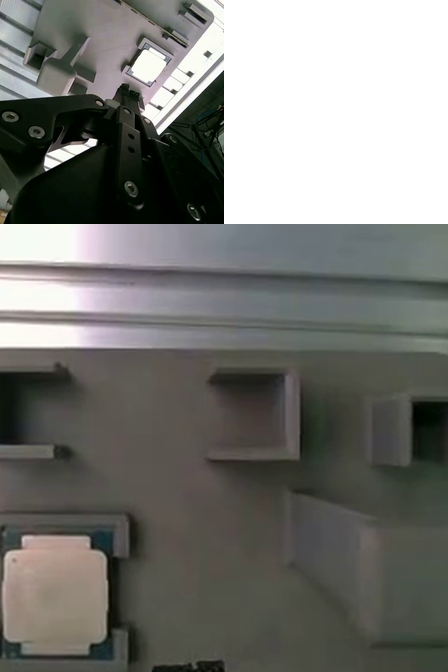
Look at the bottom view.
Looking at this photo, what's the depth of the fixture plate at (173, 478)? Roughly is fine.
32 centimeters
distance from the cpu at (57, 590) to the fixture plate at (173, 478)? Roughly is fine.
7 centimeters
I want to know how far the cpu at (57, 590) is from the camera. Roughly is fine.
30 centimeters
